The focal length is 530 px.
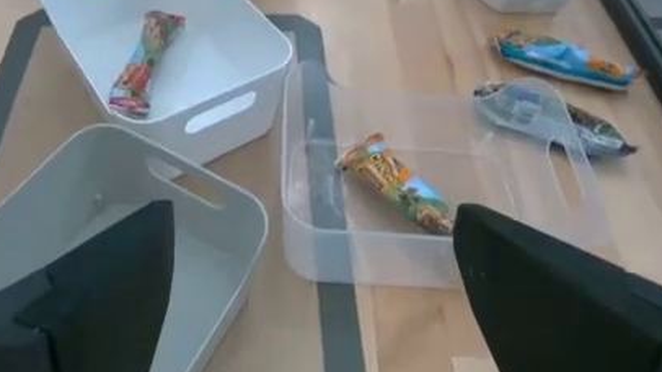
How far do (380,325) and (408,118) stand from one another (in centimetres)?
18.9

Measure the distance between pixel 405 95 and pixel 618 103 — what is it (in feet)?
0.658

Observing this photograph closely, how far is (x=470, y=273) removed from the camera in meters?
0.105

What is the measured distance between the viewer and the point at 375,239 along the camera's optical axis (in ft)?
1.051

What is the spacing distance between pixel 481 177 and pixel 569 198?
2.75 inches

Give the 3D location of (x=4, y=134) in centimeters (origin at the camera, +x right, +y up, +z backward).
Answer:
(-26.6, 4.1, -39.7)

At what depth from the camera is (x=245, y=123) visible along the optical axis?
39.4 centimetres

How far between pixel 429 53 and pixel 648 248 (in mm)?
244

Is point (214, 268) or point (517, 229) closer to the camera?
point (517, 229)

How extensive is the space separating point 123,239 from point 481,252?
0.207ft

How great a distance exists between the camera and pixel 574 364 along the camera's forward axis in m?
0.079

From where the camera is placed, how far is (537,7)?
572 millimetres

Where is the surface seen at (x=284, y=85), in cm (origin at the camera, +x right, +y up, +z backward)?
(-3.3, 7.0, -36.4)

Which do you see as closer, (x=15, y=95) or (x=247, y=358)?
(x=247, y=358)

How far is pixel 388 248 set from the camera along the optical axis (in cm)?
33.1

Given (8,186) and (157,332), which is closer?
(157,332)

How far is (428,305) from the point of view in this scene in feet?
1.234

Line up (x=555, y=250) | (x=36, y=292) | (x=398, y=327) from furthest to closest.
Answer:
1. (x=398, y=327)
2. (x=555, y=250)
3. (x=36, y=292)

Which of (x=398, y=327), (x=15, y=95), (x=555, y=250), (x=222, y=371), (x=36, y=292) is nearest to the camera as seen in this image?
(x=36, y=292)

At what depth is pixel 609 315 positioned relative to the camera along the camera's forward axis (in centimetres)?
7.1

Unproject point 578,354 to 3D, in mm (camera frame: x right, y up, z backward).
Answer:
(33, -23, -78)

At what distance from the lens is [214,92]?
0.441 m

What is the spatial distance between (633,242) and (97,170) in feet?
1.300
